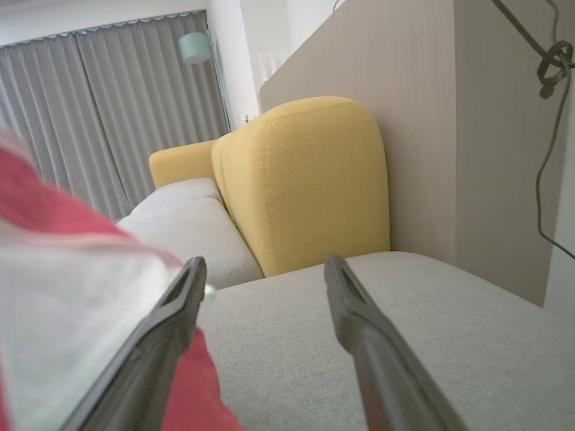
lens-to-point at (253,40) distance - 1687 millimeters.
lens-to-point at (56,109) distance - 2934 millimeters.
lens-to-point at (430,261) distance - 507 millimeters.
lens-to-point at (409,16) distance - 493 millimeters.
